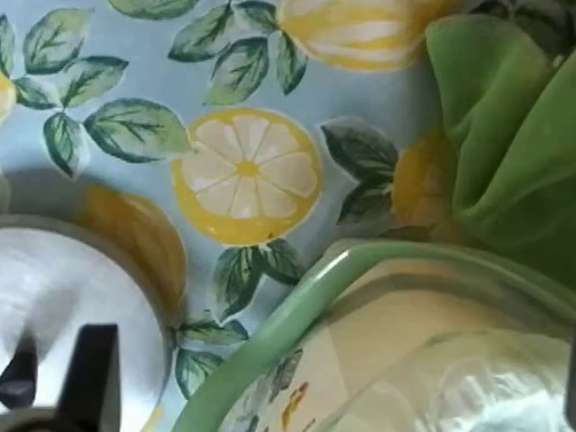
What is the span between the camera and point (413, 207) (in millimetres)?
455

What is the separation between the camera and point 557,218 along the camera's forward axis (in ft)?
1.431

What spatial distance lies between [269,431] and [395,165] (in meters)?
0.157

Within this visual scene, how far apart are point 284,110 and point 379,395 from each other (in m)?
0.198

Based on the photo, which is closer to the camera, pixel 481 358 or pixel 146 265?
pixel 481 358

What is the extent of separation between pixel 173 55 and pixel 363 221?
0.438ft

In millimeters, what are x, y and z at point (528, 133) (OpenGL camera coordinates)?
(109, 38, -404)

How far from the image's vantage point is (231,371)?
15.22 inches

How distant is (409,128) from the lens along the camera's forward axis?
0.440 m

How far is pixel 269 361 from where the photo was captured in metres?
0.389

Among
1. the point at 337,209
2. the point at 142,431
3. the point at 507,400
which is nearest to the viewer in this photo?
the point at 507,400

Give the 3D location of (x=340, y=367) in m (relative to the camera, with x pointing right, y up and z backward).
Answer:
(0.020, -0.060, -0.332)

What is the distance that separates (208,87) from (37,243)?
0.382 feet

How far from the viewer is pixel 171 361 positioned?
0.455 meters

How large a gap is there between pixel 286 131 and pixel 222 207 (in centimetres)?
5.2

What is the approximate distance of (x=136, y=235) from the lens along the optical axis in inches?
17.36

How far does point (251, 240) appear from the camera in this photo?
1.478 ft

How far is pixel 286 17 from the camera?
41.3cm

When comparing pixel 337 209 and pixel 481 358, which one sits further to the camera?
pixel 337 209

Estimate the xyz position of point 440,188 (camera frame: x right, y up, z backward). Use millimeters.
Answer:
(78, 14, -453)

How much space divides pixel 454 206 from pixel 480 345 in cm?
17.5

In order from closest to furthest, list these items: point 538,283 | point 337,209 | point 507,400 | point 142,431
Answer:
point 507,400 < point 538,283 < point 337,209 < point 142,431
